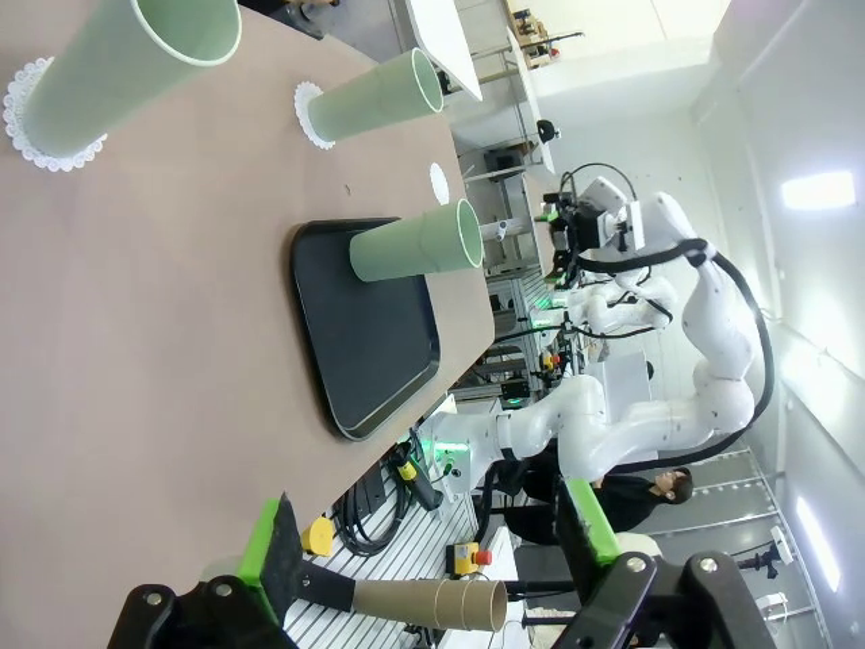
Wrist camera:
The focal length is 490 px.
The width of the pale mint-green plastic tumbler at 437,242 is 6.8 cm.
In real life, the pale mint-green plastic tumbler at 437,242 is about 16.8 cm long.
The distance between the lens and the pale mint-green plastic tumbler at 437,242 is 56.3 cm.
